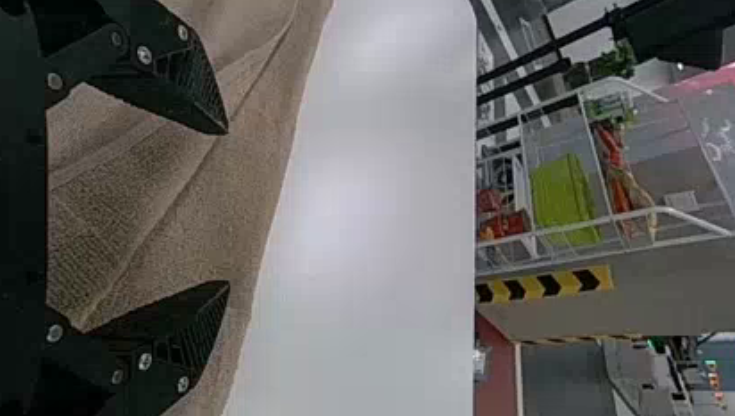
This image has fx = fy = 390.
What distance is the black-and-yellow strip at pixel <545, 286> from the camera at (feet)? Roughly is fine. Say it as you would aloud. Seven feet.
What distance is the spot at <607, 372> from the camera at (feet)? Roughly is fine. Say it as you would aloud. Seventeen feet.
What distance is the spot at <302, 54> from the camera at (feet)? Roughly is fine. Say it as you would aloud. One foot.
What distance is the spot at <343, 386> from the camera at (feet)? Roughly is fine. Say it as you would aloud. One foot.
What distance is the spot at <573, 295> from the camera at (feet)? Roughly is fine. Say it as you would aloud. Seven feet.
What distance is the spot at <546, 238> from the camera at (feet)? Roughly is fine. Say it as you would aloud. Five feet.
Distance from camera: which is greater, the spot at <523, 25> or the spot at <84, 143>? The spot at <523, 25>.
How much distance lies between the spot at <84, 143> and the black-and-yellow strip at pixel <545, 286>, point to point (feet)? Roughly is fine. Say it as you would aloud. Seven feet.
